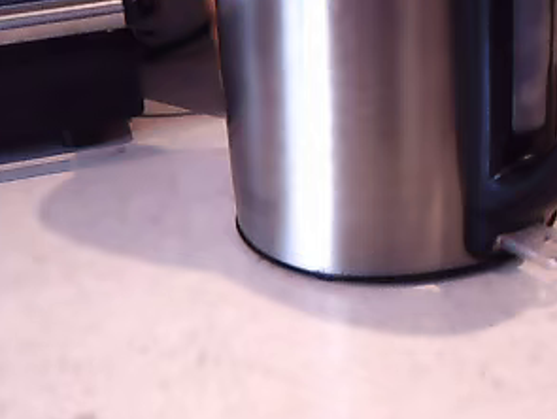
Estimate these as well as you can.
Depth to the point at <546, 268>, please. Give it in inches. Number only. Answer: 13.8
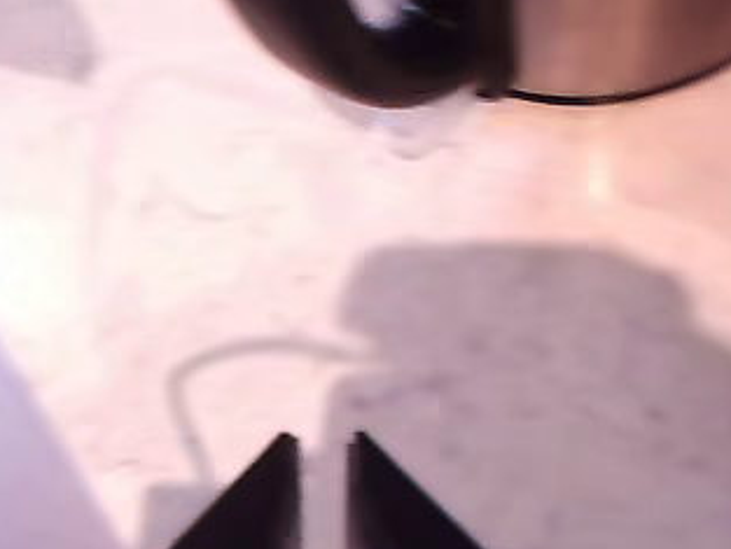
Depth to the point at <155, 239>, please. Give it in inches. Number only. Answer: 14.3
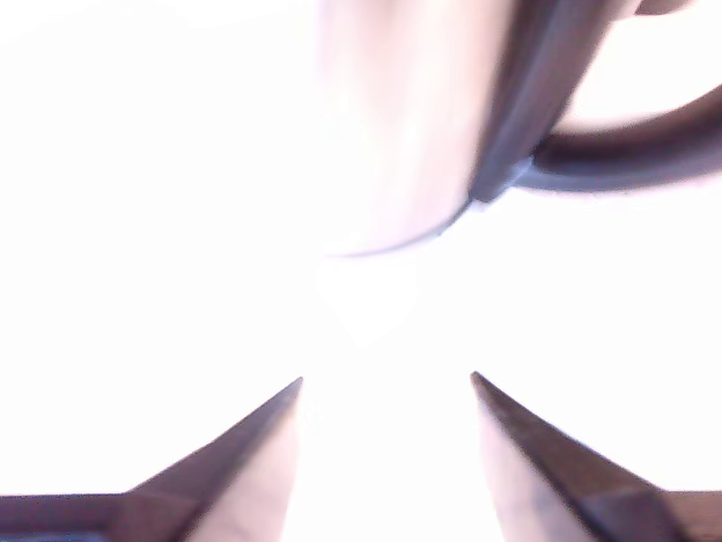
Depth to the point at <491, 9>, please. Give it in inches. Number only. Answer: 4.9
